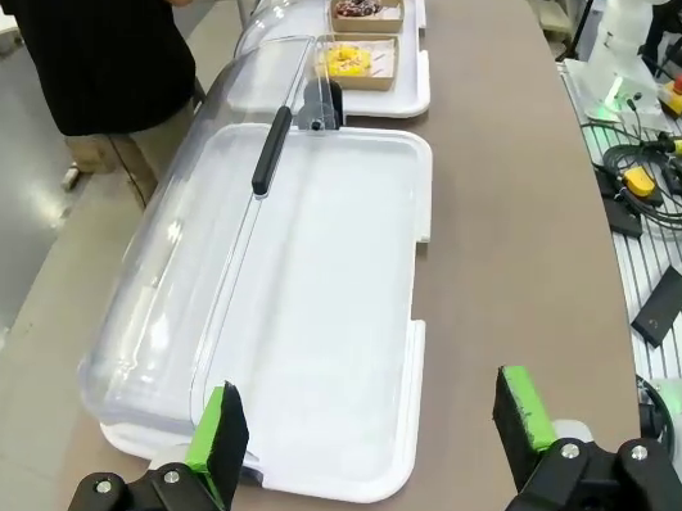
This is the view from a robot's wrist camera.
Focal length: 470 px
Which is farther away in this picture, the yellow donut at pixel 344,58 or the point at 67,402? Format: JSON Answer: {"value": "point at 67,402"}
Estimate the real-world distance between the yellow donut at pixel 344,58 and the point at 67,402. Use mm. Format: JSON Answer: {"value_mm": 1376}
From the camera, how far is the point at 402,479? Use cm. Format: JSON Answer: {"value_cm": 36.8}
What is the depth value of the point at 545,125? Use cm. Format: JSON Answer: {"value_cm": 65.7}
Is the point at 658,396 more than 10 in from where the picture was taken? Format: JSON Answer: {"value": true}
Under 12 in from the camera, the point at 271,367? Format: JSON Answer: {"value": false}
